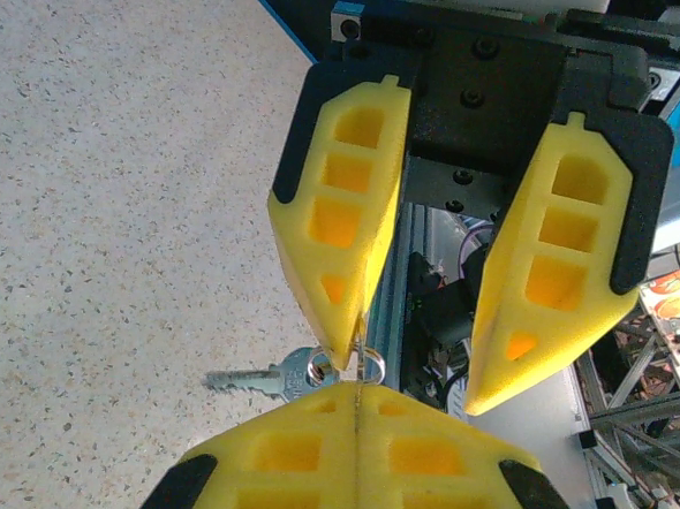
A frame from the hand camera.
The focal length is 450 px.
1. Does the spot at pixel (575, 493) appear closer to the camera than the spot at pixel (261, 328) in this picture? (yes/no)
No
2. what's the real distance the spot at pixel (261, 328) to the spot at pixel (637, 448)
No need to be exact.
~3719 mm
3. How far does the spot at pixel (65, 157) sit from the spot at pixel (575, 493)? No need to be exact.
~765 mm
4. Could you check which is nearer to the camera, the spot at pixel (16, 451) or the spot at pixel (65, 157)?
The spot at pixel (16, 451)
5. Is the camera closer to the spot at pixel (637, 448) than to the spot at pixel (659, 182)? (yes/no)
No
6. How long would a straight line from the spot at pixel (16, 451) to the spot at pixel (659, 182) be? No need to be exact.
~254 mm
7. how far away is the spot at pixel (370, 397) from the camera in this shot
No need to be exact.
~82 mm
